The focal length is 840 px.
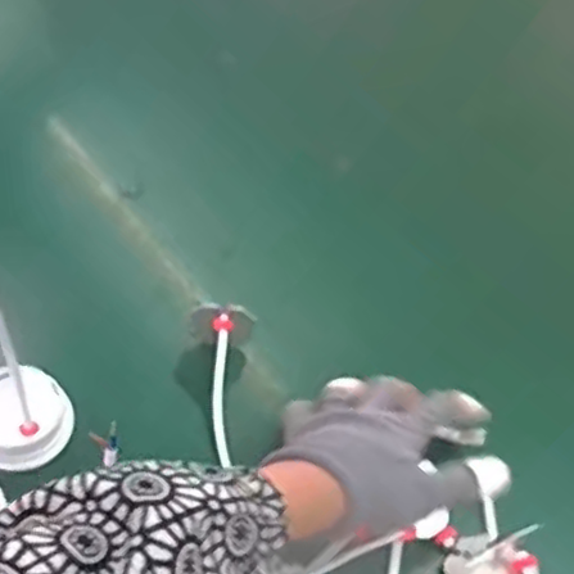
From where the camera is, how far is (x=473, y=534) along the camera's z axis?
0.543 meters

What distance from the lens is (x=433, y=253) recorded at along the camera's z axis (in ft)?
2.883

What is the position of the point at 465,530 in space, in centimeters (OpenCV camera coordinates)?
(11.0, 15.5, 54.3)

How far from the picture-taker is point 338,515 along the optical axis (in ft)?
1.404

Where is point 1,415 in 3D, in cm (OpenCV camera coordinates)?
(-18.0, 8.1, 50.6)

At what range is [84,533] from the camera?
0.322m

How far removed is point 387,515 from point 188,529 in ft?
0.527

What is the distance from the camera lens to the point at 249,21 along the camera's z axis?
7.418 ft

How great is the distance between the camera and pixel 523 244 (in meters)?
0.815

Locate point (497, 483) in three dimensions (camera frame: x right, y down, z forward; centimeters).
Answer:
(11.9, 11.6, 50.7)

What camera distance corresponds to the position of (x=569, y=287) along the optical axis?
0.778 meters

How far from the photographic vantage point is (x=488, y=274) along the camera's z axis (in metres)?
0.831

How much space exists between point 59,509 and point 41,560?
0.050 meters

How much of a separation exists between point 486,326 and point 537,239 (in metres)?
0.088

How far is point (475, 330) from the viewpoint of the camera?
0.825 m
